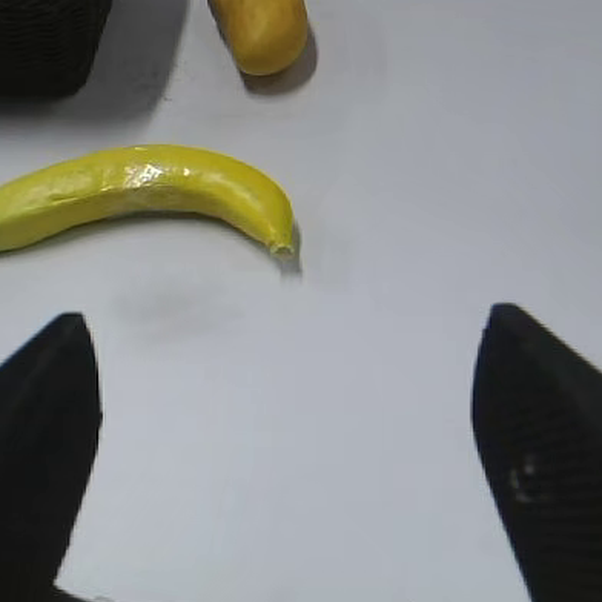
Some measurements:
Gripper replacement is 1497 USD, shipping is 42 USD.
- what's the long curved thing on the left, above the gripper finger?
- It's a yellow banana, real or fake.
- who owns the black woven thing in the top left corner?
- Can't tell from the photo.
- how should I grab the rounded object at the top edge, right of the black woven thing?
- Center the jaws over its sides and close gently so it doesn't roll or get dented.
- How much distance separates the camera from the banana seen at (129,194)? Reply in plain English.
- The depth is 423 millimetres.
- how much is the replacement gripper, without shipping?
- 1497 USD
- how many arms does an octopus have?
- Eight arms
